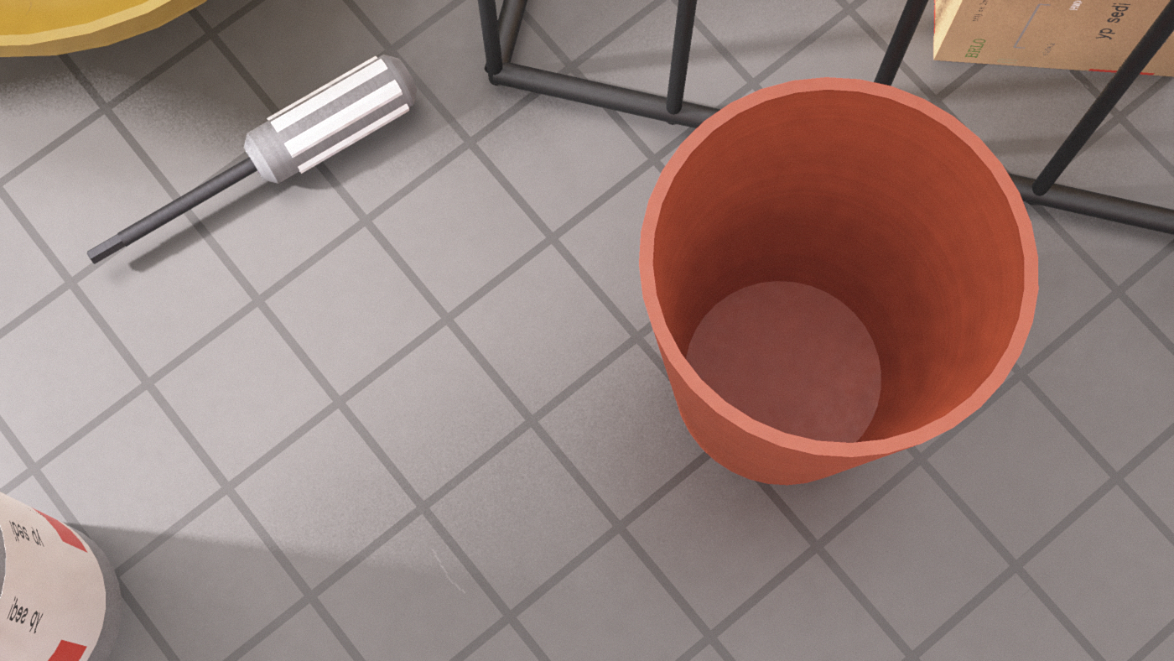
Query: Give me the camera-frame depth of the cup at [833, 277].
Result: 43.3 centimeters
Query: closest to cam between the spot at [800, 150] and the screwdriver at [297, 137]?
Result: the spot at [800, 150]
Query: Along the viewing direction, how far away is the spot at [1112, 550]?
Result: 42.6 centimeters
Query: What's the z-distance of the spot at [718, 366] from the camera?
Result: 43.6 centimeters
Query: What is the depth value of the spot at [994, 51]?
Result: 45.7 centimeters
